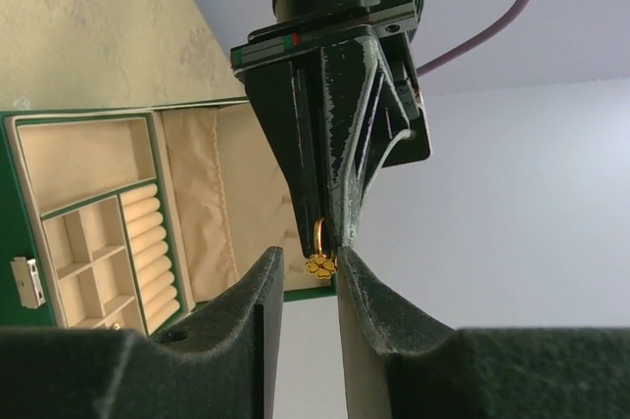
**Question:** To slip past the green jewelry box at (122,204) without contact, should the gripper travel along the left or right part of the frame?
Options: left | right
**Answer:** right

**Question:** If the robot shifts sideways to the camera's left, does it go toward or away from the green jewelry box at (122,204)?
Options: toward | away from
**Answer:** toward

